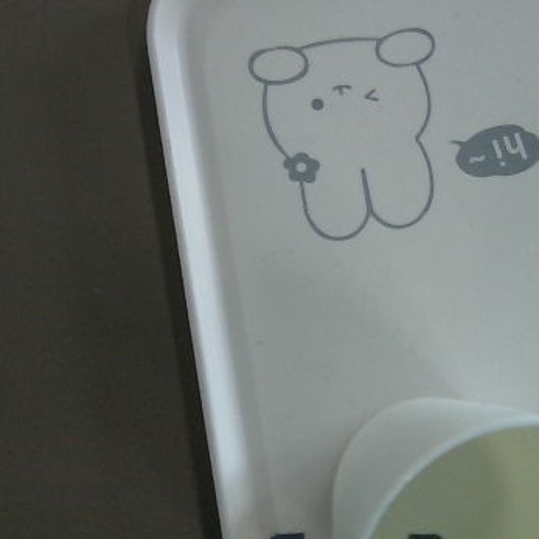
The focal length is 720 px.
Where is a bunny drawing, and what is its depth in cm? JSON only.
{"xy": [345, 148], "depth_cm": 22.5}
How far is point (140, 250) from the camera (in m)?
0.217
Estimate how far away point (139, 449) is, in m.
0.210
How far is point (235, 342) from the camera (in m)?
0.212
